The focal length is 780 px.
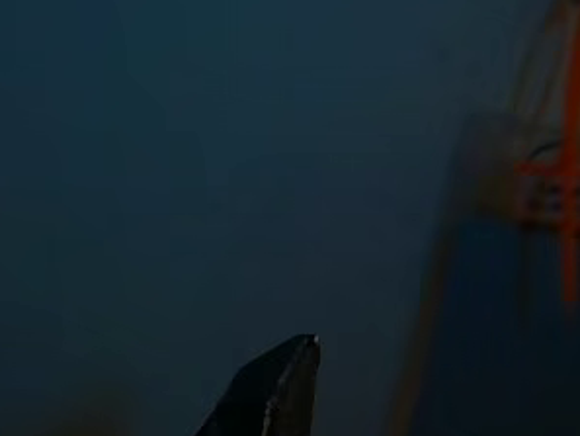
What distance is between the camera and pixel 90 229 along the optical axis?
0.449 feet

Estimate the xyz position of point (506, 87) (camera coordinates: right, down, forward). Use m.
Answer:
(0.053, -0.032, 0.188)

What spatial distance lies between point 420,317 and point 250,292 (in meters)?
0.055

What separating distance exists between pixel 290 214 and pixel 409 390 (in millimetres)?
69

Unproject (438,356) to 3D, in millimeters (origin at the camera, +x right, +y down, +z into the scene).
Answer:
(39, 36, 200)

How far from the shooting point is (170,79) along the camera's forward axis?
0.451 ft

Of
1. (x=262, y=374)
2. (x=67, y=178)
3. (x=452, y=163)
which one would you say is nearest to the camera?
(x=262, y=374)

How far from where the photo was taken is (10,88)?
124 mm

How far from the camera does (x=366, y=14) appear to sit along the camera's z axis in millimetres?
157

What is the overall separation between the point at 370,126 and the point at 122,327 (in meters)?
0.064

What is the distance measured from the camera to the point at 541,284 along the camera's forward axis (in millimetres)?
191

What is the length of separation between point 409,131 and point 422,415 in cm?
7.9

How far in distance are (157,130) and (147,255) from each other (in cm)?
2.2

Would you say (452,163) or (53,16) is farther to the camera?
(452,163)

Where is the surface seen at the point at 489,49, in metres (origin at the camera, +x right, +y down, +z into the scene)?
(0.047, -0.039, 0.180)

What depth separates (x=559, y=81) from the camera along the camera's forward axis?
0.198 meters

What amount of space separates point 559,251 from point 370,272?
5.0 centimetres

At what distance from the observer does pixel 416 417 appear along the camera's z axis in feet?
0.672

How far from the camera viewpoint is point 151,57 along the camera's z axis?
0.134 m

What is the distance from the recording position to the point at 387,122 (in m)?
0.168

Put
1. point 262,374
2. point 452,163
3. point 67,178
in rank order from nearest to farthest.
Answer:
point 262,374
point 67,178
point 452,163

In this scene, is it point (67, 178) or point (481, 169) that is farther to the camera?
point (481, 169)
